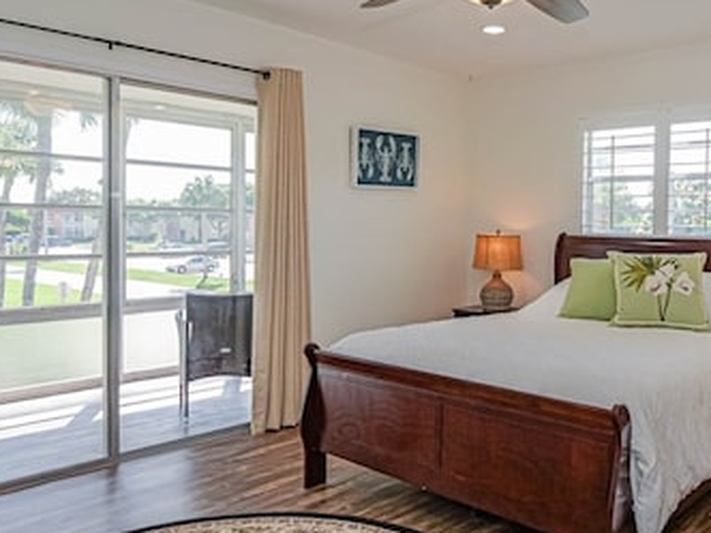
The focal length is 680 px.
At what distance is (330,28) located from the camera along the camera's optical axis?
4.50m

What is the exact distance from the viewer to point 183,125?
14.5 ft

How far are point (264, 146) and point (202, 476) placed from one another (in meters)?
1.95

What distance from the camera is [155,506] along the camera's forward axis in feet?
11.4

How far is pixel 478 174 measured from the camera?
5.73 meters

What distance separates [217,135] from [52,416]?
1.96 metres

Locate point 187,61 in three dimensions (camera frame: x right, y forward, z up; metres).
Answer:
(-0.94, 4.17, 1.20)

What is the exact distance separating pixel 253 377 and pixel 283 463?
2.39ft

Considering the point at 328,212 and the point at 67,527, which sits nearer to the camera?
the point at 67,527

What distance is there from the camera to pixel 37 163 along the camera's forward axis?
413 centimetres

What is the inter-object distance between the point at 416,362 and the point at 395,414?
0.26 metres

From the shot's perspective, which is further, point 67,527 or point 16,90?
point 16,90

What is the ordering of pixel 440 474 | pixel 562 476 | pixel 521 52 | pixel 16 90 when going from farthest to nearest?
pixel 521 52, pixel 16 90, pixel 440 474, pixel 562 476

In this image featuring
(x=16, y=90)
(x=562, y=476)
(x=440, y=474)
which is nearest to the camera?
(x=562, y=476)

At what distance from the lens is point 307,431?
11.8 ft

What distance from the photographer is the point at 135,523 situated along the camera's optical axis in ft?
10.8

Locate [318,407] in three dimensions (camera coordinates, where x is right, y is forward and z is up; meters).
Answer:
(-0.16, 3.57, -0.71)

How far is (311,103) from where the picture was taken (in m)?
4.74

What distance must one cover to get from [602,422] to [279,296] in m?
2.60

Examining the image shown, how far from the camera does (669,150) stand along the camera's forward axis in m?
4.39

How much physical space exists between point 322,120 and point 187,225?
1.13 meters

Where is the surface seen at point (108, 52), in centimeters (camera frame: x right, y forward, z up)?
(-128, 391, 115)

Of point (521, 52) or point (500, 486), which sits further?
point (521, 52)
